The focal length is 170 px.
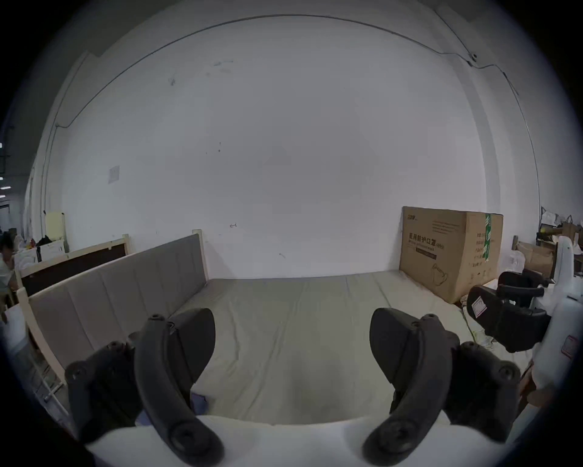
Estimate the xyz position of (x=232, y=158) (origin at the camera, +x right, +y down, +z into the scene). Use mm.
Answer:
(-407, -518, 1070)

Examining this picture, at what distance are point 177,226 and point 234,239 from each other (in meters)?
0.491

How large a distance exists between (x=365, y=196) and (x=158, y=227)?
161.4cm

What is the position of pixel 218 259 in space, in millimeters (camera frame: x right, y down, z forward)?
(-538, 182, 1184)

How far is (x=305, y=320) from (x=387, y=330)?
2.304ft

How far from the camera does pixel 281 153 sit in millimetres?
1068

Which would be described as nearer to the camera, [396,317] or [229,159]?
[396,317]

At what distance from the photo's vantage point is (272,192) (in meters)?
1.111

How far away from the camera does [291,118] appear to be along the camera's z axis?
102.3cm

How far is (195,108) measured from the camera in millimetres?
986

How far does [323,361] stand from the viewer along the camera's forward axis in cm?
46.3

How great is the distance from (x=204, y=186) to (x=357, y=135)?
3.748 feet

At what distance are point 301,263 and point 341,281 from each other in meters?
0.299

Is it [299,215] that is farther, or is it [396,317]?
[299,215]

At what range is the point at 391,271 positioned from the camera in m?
1.175

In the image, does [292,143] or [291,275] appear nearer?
[292,143]

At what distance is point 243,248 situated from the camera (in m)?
1.171

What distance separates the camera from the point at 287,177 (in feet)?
3.593

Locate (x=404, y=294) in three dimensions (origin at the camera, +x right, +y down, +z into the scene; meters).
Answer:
(0.639, 0.343, 0.809)

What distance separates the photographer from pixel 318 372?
416mm

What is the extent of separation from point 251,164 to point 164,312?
1021 mm
